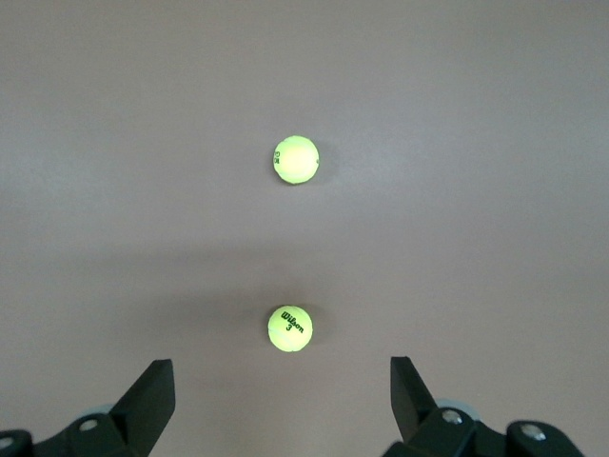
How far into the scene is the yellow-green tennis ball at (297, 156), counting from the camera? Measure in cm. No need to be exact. 52
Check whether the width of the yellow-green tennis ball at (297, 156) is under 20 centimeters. Yes.
